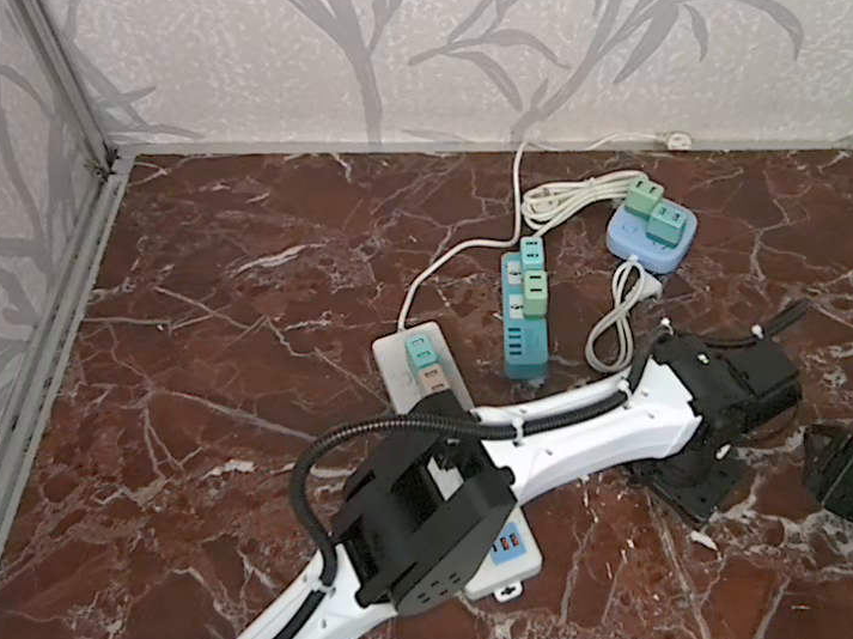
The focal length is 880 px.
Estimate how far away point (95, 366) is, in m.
1.030
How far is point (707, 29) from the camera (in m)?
1.147
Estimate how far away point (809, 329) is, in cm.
106.8
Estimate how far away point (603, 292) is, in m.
1.089
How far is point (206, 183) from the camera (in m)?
1.219
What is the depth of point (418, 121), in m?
1.263
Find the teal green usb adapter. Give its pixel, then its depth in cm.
(665, 221), 107.5 cm
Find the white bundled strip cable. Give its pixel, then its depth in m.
(543, 202), 1.154 m
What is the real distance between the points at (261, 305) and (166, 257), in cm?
15.7
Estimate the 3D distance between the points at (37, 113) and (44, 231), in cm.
15.5
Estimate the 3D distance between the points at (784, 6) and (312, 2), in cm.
59.7
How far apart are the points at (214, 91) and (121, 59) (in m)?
0.124
